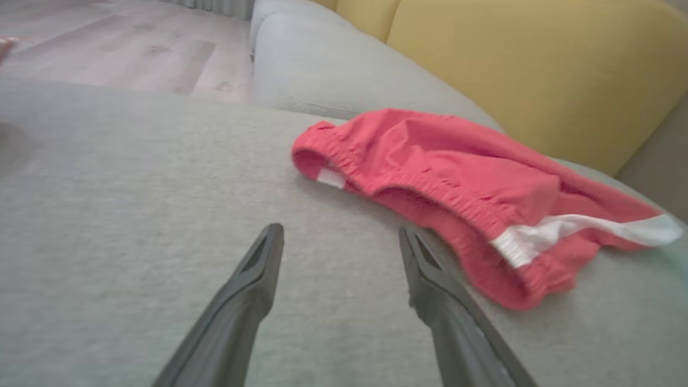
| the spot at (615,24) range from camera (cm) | 56.9 |
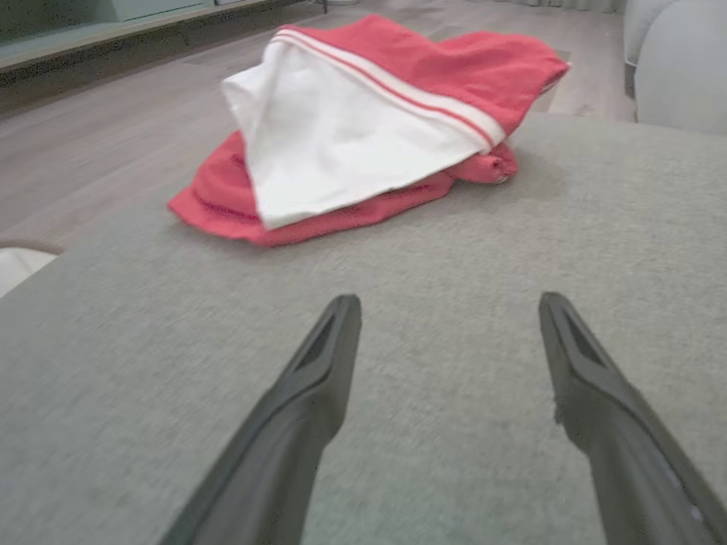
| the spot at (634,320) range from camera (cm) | 16.6 |
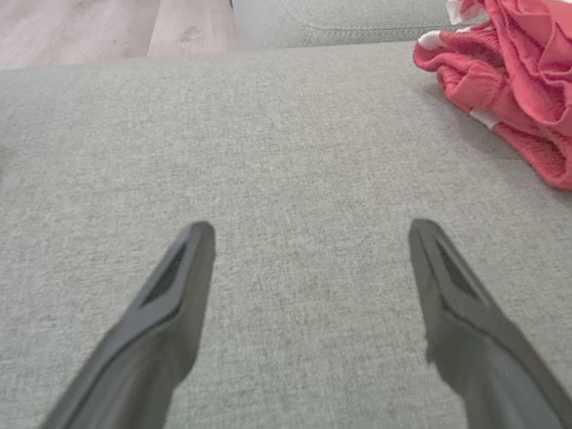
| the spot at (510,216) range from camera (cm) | 19.4 |
